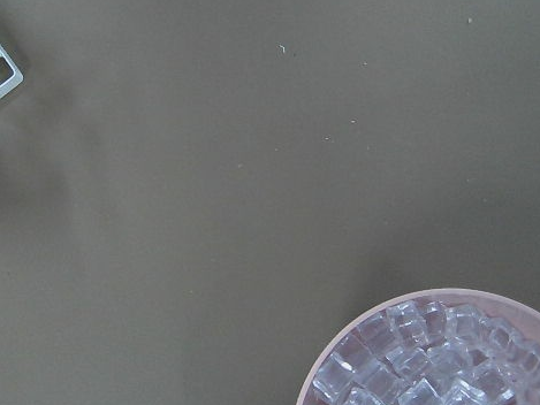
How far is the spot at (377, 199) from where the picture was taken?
approx. 436 mm
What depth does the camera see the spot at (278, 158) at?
approx. 440 mm
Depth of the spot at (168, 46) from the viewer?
approx. 450 mm
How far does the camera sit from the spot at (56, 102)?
approx. 448 mm
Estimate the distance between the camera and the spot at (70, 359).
approx. 430 mm
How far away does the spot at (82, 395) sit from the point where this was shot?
approx. 427 mm
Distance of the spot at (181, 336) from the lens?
approx. 430 mm
